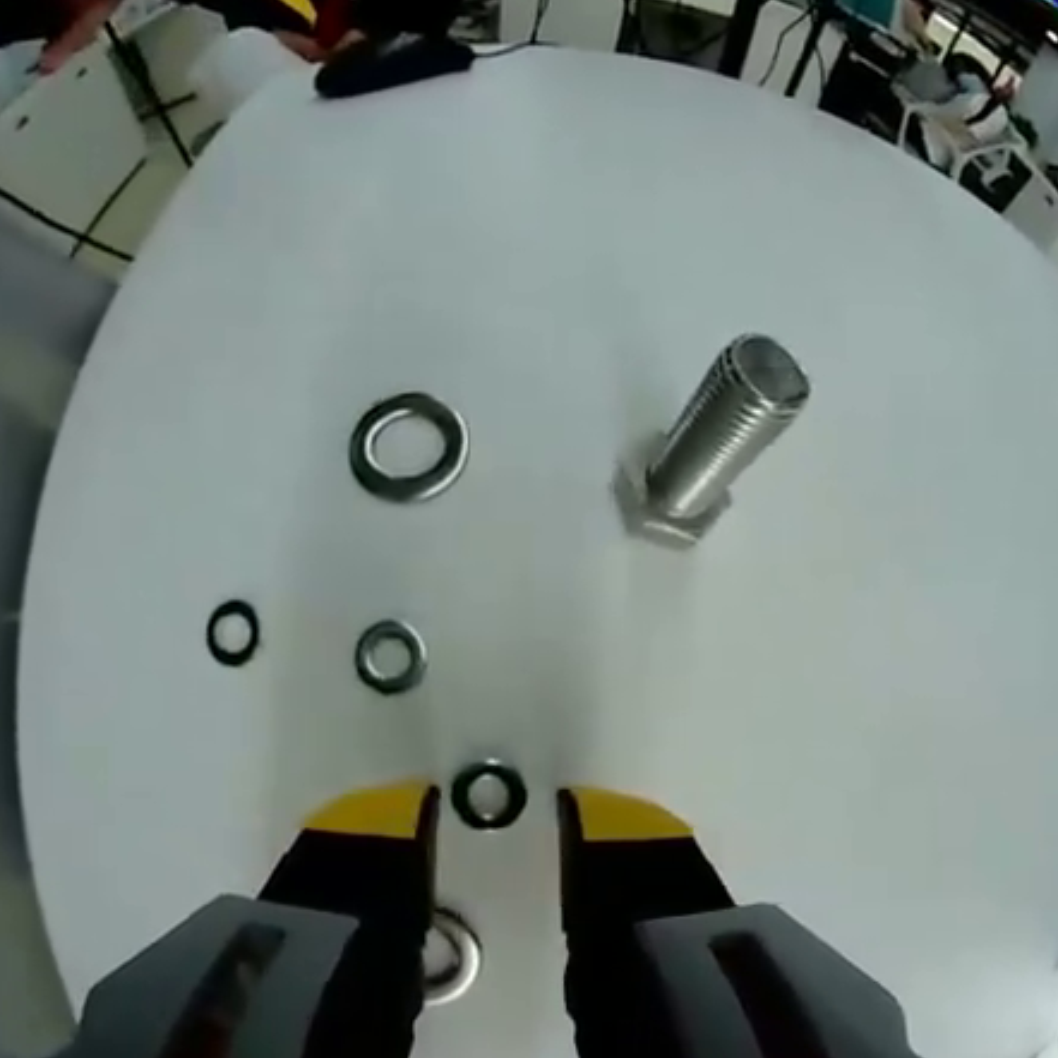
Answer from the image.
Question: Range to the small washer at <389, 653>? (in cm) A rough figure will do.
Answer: 13 cm.

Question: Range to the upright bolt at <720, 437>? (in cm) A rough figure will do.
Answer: 9 cm.

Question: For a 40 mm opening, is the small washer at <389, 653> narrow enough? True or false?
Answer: True.

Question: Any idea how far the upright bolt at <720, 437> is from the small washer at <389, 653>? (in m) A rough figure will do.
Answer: 0.09 m.

